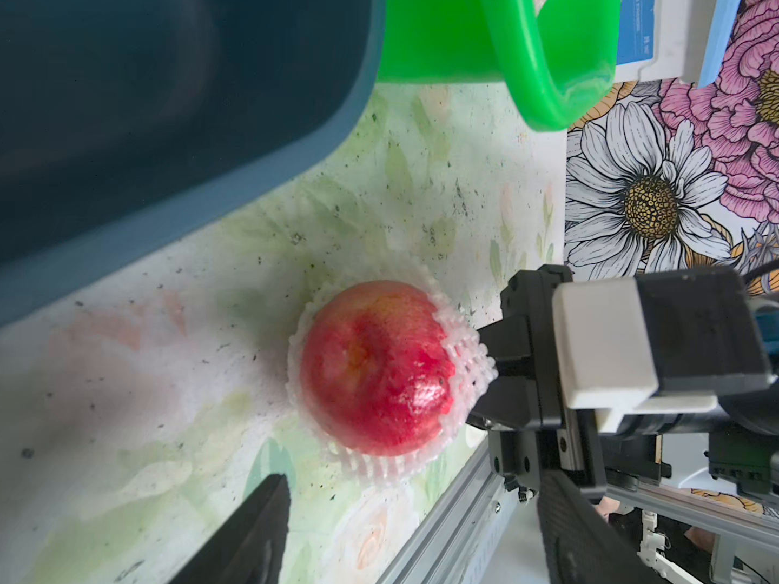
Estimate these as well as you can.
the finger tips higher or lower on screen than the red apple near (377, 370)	lower
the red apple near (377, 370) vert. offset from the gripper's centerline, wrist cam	0.011 m up
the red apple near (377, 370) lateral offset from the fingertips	0.014 m to the left
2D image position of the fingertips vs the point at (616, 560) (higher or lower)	higher
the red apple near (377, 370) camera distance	0.122 m
